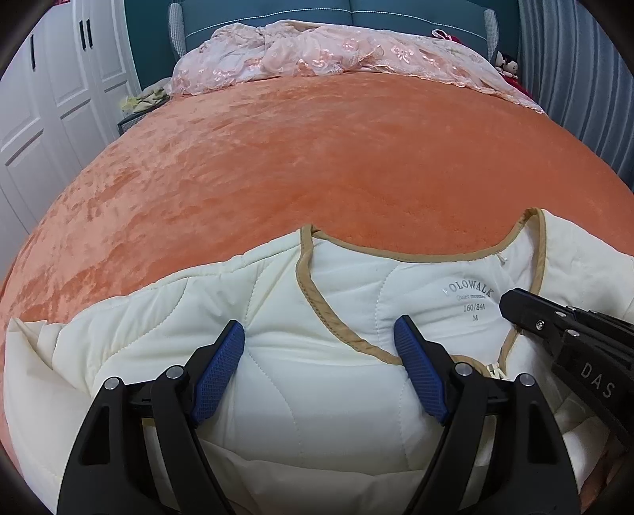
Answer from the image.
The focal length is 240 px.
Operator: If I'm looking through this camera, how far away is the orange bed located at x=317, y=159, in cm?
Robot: 21.4 cm.
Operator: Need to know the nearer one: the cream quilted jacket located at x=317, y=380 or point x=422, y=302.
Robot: The cream quilted jacket located at x=317, y=380.
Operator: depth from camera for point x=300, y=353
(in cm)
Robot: 10.0 cm.
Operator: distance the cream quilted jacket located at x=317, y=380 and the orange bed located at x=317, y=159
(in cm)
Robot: 18.7 cm.
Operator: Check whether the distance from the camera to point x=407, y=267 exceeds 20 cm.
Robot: No.
